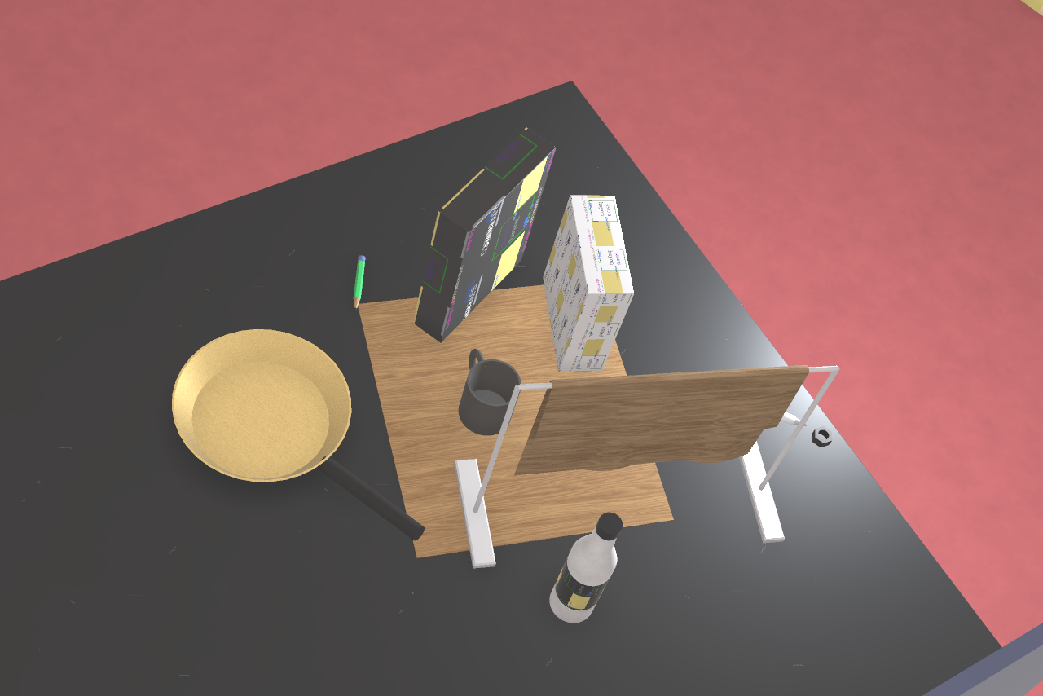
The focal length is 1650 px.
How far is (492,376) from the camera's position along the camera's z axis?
232.2cm

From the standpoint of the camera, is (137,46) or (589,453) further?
(137,46)

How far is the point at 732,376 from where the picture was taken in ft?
6.67

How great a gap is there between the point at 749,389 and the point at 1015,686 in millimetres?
510

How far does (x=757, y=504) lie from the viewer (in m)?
2.32

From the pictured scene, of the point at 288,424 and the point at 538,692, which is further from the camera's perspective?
the point at 288,424

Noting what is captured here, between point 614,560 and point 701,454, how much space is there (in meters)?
0.23

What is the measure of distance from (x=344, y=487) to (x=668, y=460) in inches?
17.23

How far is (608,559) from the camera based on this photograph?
80.99 inches

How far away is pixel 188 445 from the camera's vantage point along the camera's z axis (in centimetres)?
217.3

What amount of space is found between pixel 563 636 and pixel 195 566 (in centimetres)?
48.8

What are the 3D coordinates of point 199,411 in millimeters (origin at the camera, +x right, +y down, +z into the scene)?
(-439, 87, 2250)

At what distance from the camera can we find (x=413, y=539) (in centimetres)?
213.7

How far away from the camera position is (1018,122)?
4116 mm

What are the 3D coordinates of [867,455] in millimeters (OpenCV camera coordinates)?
(729, 228, 3484)

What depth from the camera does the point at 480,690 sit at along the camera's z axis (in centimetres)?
210.9

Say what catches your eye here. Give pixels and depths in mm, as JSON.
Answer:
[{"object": "pencil", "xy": [358, 280], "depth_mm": 2409}, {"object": "box", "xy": [482, 234], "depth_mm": 2225}]

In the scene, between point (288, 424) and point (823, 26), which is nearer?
point (288, 424)
